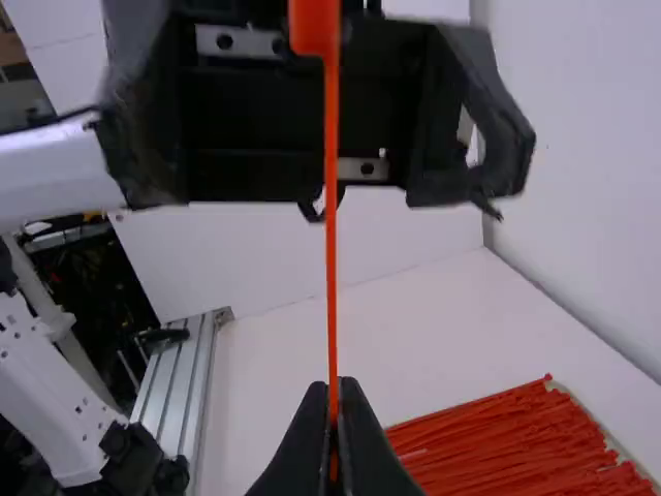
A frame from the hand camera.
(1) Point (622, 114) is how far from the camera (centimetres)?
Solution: 53.5 centimetres.
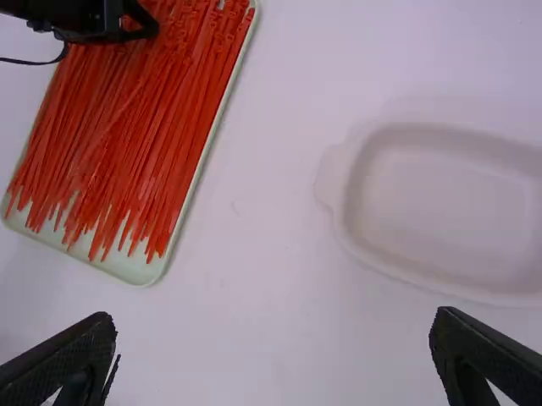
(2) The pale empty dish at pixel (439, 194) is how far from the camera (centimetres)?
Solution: 32.0 centimetres.
